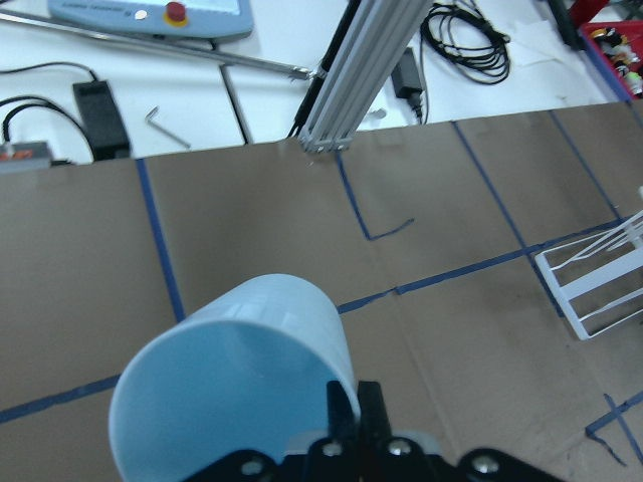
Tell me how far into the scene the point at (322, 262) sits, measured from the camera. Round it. 56 centimeters
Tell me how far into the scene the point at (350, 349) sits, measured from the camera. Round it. 52 centimeters
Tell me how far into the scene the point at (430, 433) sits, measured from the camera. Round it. 51 centimeters
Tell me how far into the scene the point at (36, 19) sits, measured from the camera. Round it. 62 centimeters
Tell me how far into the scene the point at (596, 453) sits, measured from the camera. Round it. 57 centimeters
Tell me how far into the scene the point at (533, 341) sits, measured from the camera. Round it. 61 centimeters
